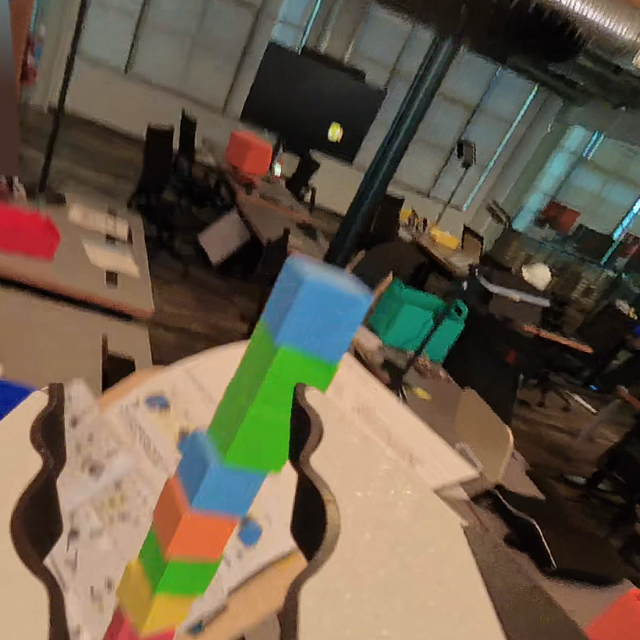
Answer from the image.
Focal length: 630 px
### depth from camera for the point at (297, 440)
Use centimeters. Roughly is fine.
13 centimeters.

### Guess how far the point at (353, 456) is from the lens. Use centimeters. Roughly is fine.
11 centimeters.

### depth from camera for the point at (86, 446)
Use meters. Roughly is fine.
0.65 meters.

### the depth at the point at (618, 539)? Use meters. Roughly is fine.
4.41 meters.

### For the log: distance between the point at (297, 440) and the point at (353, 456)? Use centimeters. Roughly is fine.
2 centimeters.

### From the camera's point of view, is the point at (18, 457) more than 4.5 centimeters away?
Yes.

